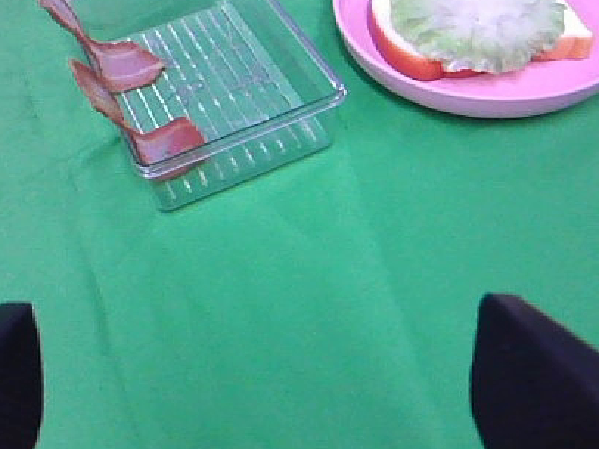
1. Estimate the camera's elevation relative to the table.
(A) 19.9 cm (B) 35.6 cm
(B) 35.6 cm
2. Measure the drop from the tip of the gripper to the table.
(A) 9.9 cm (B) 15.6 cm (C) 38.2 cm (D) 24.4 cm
(D) 24.4 cm
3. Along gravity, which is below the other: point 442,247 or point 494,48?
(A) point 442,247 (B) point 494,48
(A) point 442,247
